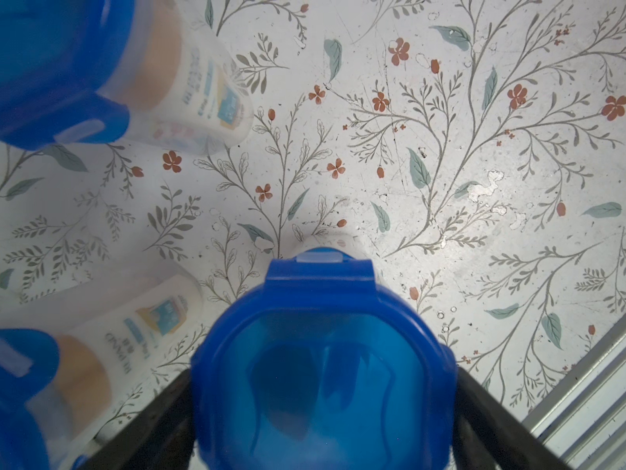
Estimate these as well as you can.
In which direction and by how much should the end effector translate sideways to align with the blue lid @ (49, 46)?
3.0 inches left
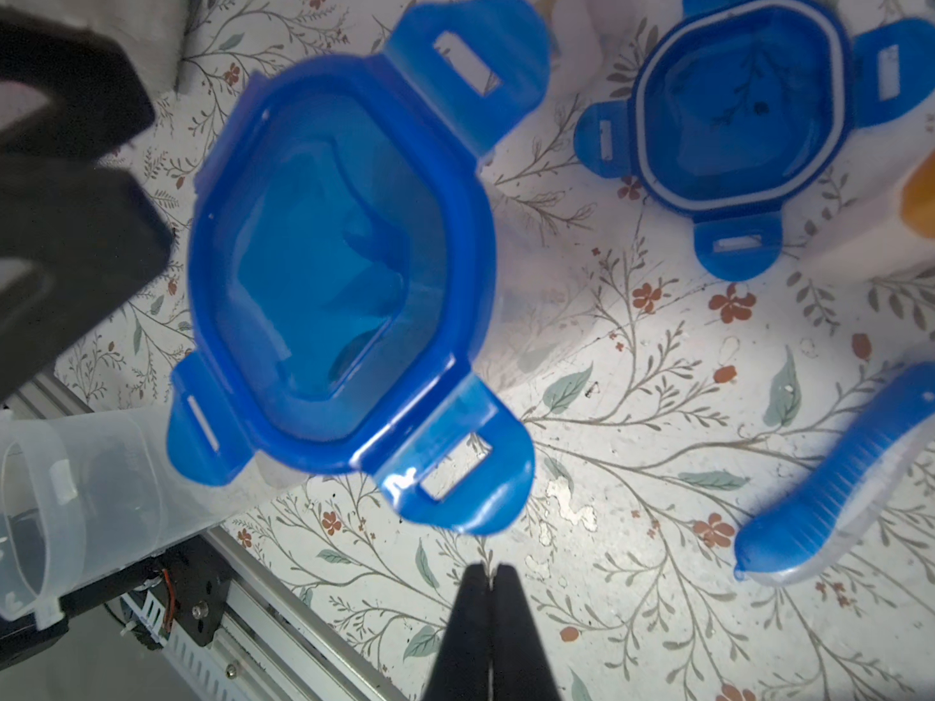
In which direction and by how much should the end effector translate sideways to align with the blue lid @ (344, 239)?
1.3 inches left
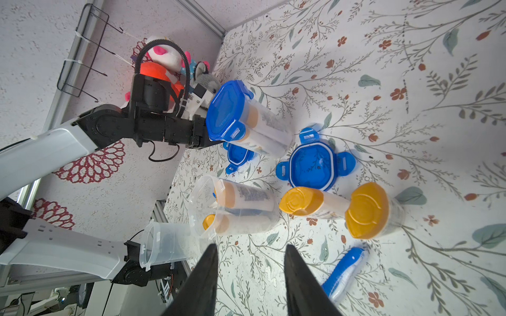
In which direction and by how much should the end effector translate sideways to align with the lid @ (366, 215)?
3.3 inches right
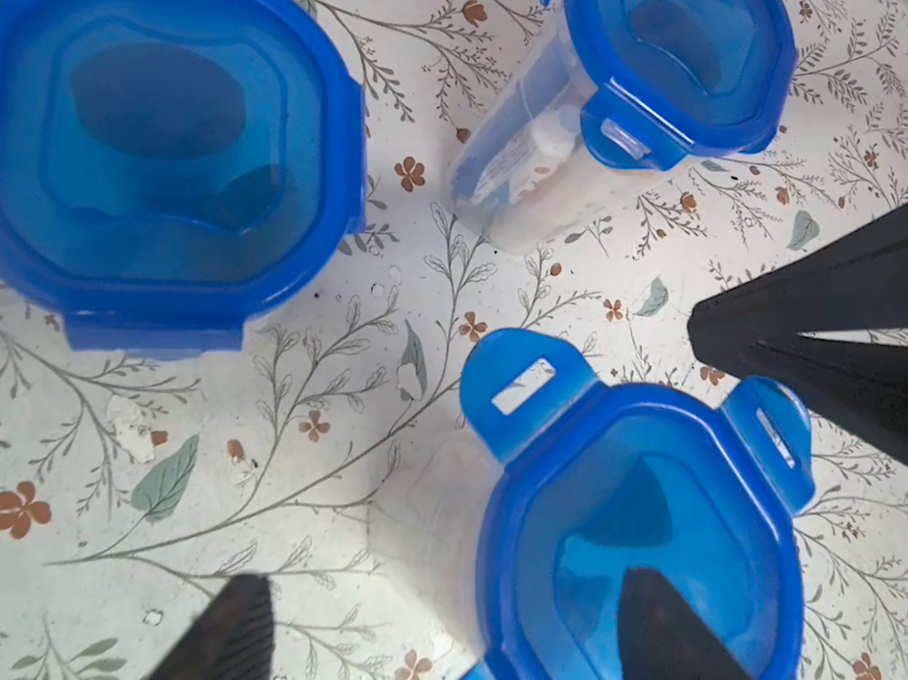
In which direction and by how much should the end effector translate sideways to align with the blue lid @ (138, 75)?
3.0 inches left
